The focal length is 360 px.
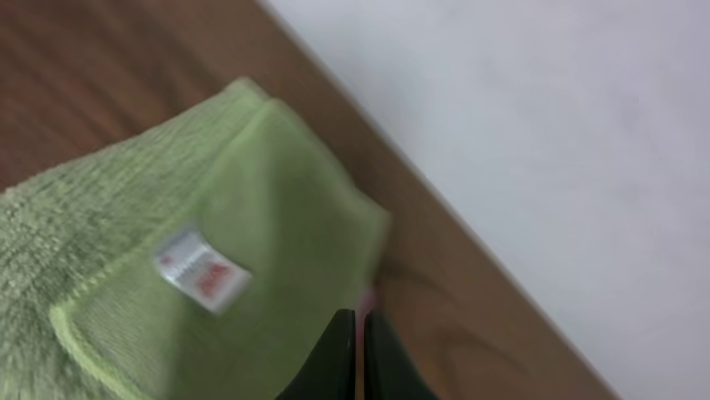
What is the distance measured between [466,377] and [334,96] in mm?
238

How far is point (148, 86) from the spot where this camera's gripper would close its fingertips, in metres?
0.19

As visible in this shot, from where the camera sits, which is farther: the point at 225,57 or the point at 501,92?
the point at 501,92

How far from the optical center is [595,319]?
0.35 meters

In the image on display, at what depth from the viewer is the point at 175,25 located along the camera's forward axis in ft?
0.73

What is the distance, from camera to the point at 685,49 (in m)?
0.20

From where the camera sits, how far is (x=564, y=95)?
242 millimetres

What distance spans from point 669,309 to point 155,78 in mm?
431

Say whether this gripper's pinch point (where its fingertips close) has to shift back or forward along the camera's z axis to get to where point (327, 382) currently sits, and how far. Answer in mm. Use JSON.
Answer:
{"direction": "back", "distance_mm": 37}

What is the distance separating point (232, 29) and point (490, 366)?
32.0 cm

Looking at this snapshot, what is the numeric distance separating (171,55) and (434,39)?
0.18m

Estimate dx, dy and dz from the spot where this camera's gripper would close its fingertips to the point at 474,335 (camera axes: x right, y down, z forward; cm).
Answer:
(9.5, 7.5, 19.4)

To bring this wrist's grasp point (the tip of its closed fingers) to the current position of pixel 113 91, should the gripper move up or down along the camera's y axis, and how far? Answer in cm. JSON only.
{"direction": "up", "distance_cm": 9.3}

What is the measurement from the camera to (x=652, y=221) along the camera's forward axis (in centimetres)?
26.7

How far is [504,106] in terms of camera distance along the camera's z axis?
0.873 feet

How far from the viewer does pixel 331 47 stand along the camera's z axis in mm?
288

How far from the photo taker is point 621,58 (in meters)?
0.21

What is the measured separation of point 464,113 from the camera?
0.933ft

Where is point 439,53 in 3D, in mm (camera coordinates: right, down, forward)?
(60, -108, 263)

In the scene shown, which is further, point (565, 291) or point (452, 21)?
point (565, 291)

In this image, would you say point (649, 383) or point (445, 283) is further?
point (649, 383)

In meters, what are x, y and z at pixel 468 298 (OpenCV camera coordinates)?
(0.092, 0.081, 0.297)

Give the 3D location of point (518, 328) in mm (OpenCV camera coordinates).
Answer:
(144, 114, 321)

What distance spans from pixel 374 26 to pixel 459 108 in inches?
3.57

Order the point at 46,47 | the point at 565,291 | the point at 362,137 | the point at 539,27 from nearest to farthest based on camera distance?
the point at 46,47 < the point at 539,27 < the point at 362,137 < the point at 565,291

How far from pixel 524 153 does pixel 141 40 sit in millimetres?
274

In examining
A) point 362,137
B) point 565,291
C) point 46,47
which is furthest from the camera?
point 565,291
